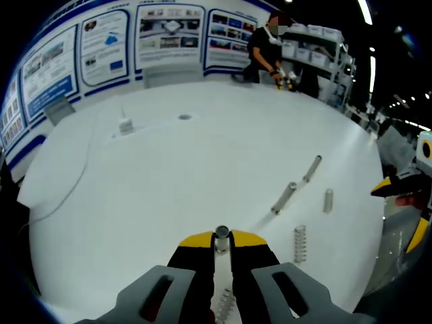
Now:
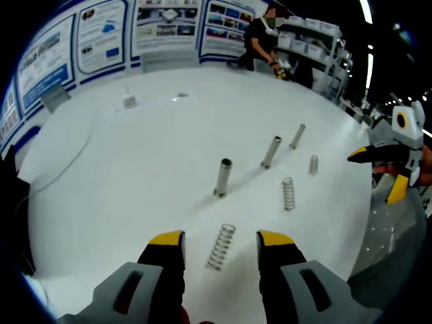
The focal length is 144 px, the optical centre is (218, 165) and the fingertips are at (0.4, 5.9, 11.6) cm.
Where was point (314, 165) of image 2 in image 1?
[329, 202]
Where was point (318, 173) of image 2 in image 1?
[332, 211]
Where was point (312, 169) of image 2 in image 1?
[326, 207]
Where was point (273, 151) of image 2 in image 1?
[286, 197]
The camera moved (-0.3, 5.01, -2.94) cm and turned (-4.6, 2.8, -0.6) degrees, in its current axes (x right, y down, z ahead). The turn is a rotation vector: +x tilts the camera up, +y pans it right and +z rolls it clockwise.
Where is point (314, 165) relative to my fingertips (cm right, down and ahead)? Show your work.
Same point in image 1: (329, 202)
Lens distortion: too large to triangulate
Depth by eye ≈ 23.9 cm
Right of the camera ≈ 19.0 cm
Down from the camera ≈ 0.1 cm
Offset = (right, down, depth) - fingertips = (19.0, 0.1, 23.9) - (0.4, 5.9, 11.6) = (18.6, -5.8, 12.3) cm
Would the fingertips close on that exact spot? no
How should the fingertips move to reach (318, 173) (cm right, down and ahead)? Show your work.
Same point in image 1: (332, 211)
Lens distortion: too large to triangulate
Depth by eye ≈ 24.1 cm
Right of the camera ≈ 20.3 cm
Down from the camera ≈ 1.7 cm
Offset = (right, down, depth) - fingertips = (20.3, 1.7, 24.1) - (0.4, 5.9, 11.6) = (19.9, -4.2, 12.5) cm
Would the fingertips close on that exact spot? no
